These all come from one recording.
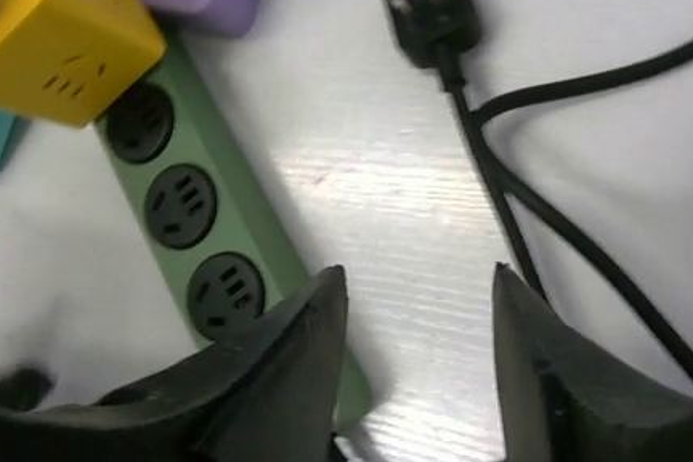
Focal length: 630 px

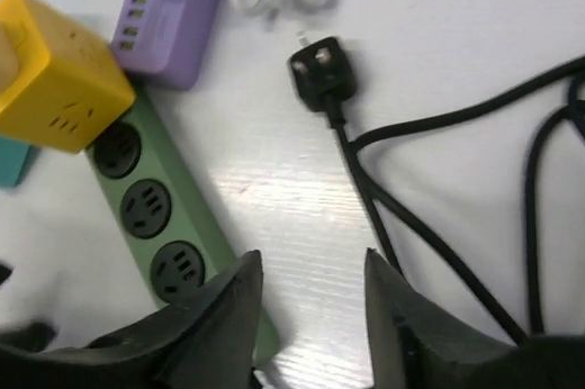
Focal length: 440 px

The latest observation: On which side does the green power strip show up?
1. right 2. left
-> 2
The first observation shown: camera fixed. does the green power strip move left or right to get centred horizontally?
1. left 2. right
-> 2
